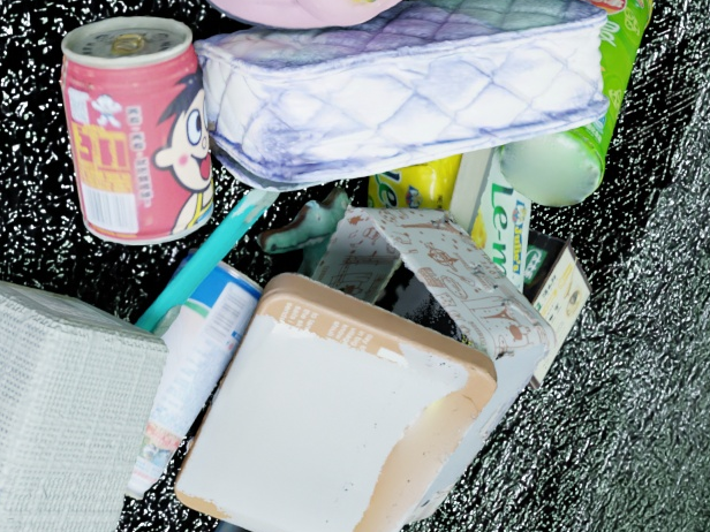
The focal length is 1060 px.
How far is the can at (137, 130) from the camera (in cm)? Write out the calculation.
Edges: (122, 17), (154, 243)
Real size ~ 11.0 cm
Size in pixels = sqrt((154 - 122)**2 + (243 - 17)**2) = 228 px
Distance = focal length * real size / size in pixels = 1060 * 11.0 / 228 = 51.1 cm
